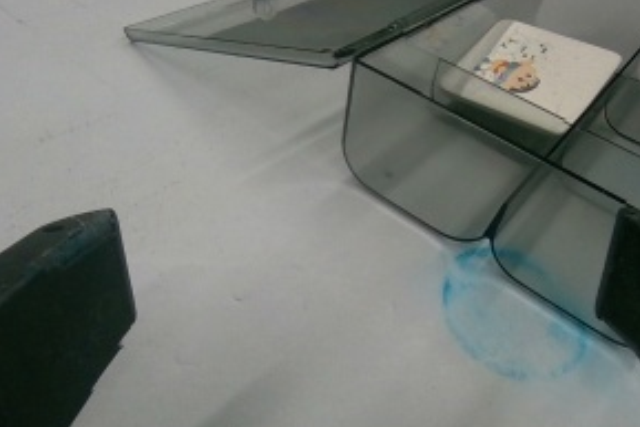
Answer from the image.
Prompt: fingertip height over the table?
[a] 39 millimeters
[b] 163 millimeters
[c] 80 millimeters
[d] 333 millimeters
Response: [a]

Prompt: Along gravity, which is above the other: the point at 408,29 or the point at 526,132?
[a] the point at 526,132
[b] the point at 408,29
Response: [b]

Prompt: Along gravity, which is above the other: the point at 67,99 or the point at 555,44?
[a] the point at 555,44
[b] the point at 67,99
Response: [a]

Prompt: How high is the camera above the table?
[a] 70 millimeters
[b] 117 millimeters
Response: [b]

